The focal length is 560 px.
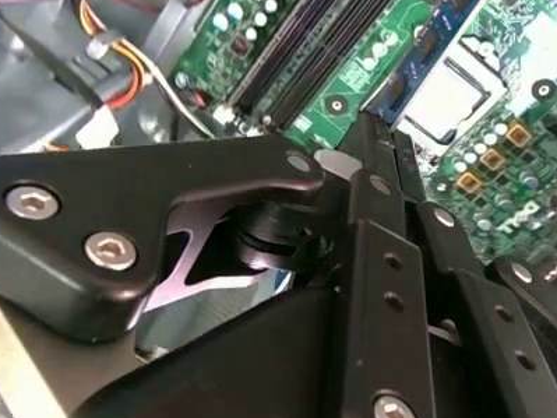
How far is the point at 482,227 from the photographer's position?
312 millimetres

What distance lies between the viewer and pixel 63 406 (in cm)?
7.0

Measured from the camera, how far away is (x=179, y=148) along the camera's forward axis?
10.5cm

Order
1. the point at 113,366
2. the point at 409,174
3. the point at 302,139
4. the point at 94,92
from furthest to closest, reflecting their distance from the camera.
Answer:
the point at 302,139
the point at 94,92
the point at 409,174
the point at 113,366

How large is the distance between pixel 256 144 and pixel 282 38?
6.74 inches

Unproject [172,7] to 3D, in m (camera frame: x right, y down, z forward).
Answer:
(-0.055, -0.105, 0.291)

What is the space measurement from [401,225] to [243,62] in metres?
0.199

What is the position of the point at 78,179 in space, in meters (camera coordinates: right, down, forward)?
(-0.030, -0.005, 0.088)

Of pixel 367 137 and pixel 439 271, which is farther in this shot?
pixel 367 137

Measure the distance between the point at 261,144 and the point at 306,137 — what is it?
0.192m

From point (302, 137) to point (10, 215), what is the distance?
0.787 feet

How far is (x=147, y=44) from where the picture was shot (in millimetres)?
304

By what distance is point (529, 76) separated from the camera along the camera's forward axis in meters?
0.262

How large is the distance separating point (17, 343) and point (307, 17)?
225 mm

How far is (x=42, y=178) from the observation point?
3.34 inches

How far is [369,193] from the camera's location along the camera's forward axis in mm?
120

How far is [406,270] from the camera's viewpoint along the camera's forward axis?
0.308ft

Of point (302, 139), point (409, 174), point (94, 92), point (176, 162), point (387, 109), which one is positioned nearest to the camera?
point (176, 162)

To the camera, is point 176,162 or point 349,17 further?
point 349,17

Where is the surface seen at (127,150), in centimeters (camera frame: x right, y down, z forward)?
(-2.6, -1.0, 9.8)

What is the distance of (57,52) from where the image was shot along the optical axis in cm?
27.3

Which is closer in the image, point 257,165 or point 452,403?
point 452,403

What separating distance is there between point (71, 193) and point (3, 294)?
0.65 inches
